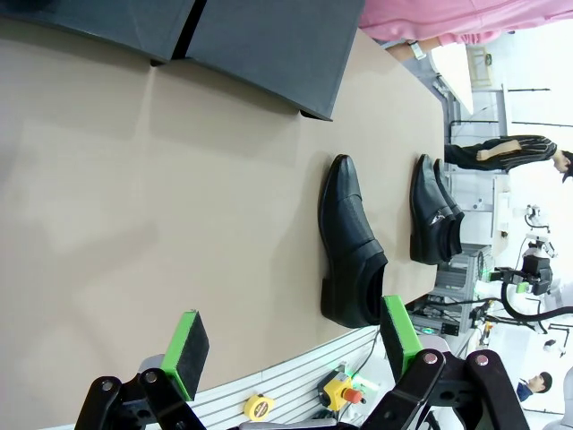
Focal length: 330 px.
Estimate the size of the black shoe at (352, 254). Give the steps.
Actual size ≈ 26.3 cm
Endpoints: (350, 157), (355, 326)
Size in the image = √((355 - 350)² + (326 - 157)²) = 169 px
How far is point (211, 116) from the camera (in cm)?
35.0
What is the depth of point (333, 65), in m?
0.38
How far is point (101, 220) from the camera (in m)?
0.27
